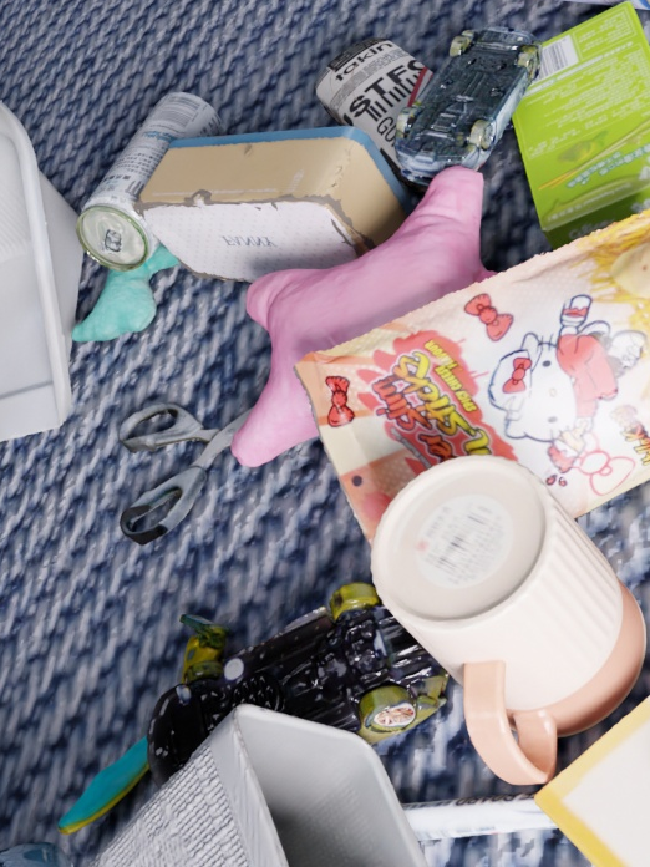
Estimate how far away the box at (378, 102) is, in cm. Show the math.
Edge pixels: (316, 87), (396, 153)
Real span ≈ 6.7 cm
Span in the image = √((396 - 316)² + (153 - 87)²) = 104 px
Focal length ≈ 1140 px
Distance = focal length · real span / span in the image = 1140 · 6.7 / 104 = 73.4 cm
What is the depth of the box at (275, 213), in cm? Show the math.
Edge pixels: (139, 213), (410, 193)
Real span ≈ 17.3 cm
Span in the image = √((410 - 139)² + (213 - 193)²) = 272 px
Distance = focal length · real span / span in the image = 1140 · 17.3 / 272 = 72.5 cm
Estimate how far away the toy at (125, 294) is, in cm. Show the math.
Edge pixels: (161, 245), (100, 341)
Real span ≈ 8.1 cm
Span in the image = √((161 - 100)² + (341 - 245)²) = 114 px
Distance = focal length · real span / span in the image = 1140 · 8.1 / 114 = 81.0 cm
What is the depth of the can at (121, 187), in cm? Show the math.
Edge pixels: (192, 94), (100, 264)
Real span ≈ 14.0 cm
Span in the image = √((192 - 100)² + (264 - 94)²) = 193 px
Distance = focal length · real span / span in the image = 1140 · 14.0 / 193 = 82.7 cm
